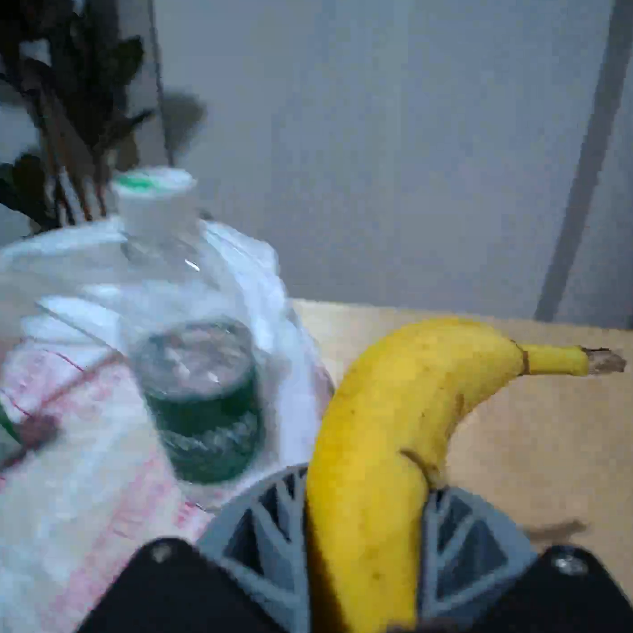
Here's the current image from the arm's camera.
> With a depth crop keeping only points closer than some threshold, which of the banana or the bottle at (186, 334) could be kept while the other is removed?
the banana
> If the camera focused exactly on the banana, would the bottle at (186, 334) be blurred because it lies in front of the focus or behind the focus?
behind the focus
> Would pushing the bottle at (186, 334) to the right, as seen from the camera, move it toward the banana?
yes
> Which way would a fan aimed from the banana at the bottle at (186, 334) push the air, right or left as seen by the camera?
left
